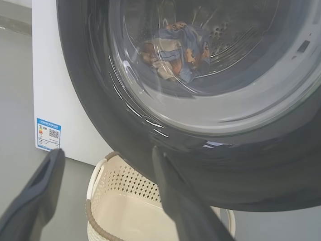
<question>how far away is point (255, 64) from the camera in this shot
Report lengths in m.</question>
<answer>I'd estimate 0.439 m.</answer>
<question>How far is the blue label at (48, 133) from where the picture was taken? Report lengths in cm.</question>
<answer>Maybe 51.6 cm.</answer>
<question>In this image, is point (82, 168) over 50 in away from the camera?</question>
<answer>no</answer>
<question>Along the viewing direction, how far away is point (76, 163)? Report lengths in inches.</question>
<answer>23.0 in.</answer>
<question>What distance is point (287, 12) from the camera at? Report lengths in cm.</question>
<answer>38.5 cm or so.</answer>
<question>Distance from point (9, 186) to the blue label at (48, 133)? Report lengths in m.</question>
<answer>Just about 0.154 m.</answer>
